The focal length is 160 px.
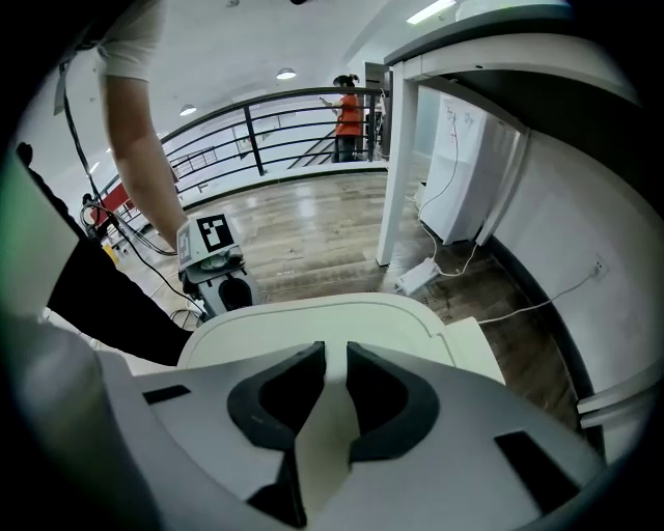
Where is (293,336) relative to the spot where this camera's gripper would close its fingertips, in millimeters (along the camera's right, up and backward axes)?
(-31, -9, -26)

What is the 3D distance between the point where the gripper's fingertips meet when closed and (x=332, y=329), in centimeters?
2.8

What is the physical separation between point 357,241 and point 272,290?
0.51 meters

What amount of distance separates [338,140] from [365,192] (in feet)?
3.31

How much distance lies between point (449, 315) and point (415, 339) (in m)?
0.56

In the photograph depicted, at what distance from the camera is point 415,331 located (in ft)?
0.42

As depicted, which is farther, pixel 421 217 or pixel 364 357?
pixel 421 217

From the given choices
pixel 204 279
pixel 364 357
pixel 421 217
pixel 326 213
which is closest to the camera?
pixel 364 357

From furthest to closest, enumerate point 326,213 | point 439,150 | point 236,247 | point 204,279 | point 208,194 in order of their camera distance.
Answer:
point 208,194
point 326,213
point 439,150
point 236,247
point 204,279

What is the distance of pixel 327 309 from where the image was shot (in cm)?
14.5

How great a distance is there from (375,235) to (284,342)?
0.83 meters

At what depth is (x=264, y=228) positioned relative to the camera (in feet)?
3.31

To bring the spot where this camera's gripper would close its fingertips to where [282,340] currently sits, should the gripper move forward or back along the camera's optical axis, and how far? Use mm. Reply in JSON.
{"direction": "forward", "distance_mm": 24}

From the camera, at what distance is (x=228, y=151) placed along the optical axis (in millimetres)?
1497

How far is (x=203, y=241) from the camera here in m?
0.18

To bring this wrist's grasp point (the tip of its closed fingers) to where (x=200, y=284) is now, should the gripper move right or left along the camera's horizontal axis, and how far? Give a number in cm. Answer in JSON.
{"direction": "left", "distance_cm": 19.0}

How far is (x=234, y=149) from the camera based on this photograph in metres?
1.50

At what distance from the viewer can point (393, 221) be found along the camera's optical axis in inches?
21.59

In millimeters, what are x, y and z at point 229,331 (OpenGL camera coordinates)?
(-107, -64, -135)

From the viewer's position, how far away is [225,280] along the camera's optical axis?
22.2cm

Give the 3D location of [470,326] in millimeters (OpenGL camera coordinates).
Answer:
(139, -60, -126)

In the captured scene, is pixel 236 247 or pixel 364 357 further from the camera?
pixel 236 247

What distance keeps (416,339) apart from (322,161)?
2326mm

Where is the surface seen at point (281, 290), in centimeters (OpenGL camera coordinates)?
(-23.2, -10.1, -65.4)

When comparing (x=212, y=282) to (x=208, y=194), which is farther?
(x=208, y=194)

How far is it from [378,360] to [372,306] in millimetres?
69

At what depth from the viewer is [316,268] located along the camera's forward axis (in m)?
0.73
